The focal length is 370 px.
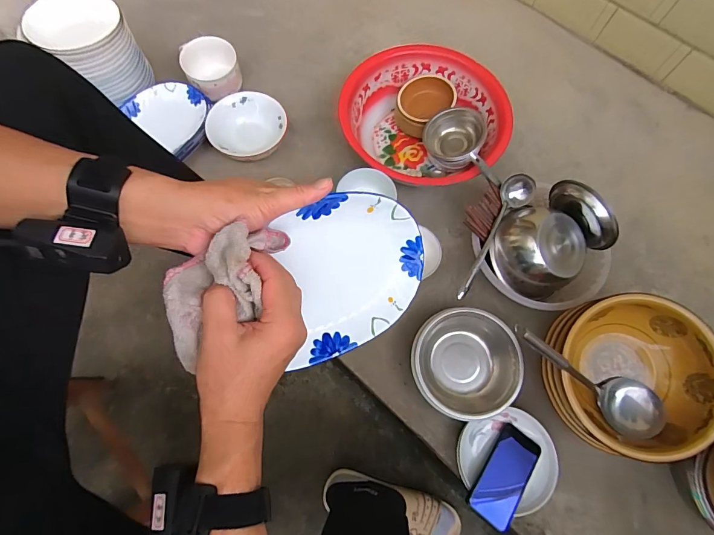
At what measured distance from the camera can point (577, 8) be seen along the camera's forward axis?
1030 mm

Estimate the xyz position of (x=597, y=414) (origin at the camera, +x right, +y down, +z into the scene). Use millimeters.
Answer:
(416, 255, 646)

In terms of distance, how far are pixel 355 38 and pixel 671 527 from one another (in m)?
1.316

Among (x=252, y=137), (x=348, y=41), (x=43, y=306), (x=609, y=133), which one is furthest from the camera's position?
(x=348, y=41)

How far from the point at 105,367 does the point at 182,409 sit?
192mm

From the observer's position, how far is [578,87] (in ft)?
3.331

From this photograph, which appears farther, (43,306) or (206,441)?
(43,306)

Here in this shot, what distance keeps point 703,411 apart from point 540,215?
1.331 ft

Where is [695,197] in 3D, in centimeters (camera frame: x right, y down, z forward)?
(81.9, -17.0, 90.1)

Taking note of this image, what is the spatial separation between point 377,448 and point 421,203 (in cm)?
54.0

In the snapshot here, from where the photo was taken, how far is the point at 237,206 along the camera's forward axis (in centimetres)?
31.7

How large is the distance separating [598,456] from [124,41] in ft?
4.165

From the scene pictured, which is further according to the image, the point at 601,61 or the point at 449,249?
the point at 601,61

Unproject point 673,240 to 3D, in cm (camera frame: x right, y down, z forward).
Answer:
(74.5, -6.5, 87.5)

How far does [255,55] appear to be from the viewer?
40.24 inches

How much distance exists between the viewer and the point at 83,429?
27.38 inches

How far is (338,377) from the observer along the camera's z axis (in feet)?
2.640

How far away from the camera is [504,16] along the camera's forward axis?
1089mm

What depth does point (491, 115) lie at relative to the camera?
859 millimetres

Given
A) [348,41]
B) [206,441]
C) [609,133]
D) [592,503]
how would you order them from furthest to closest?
[348,41] > [609,133] > [592,503] > [206,441]

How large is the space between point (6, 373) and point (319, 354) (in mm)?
309

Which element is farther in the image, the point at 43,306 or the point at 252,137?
the point at 252,137

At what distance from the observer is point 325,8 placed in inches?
43.23
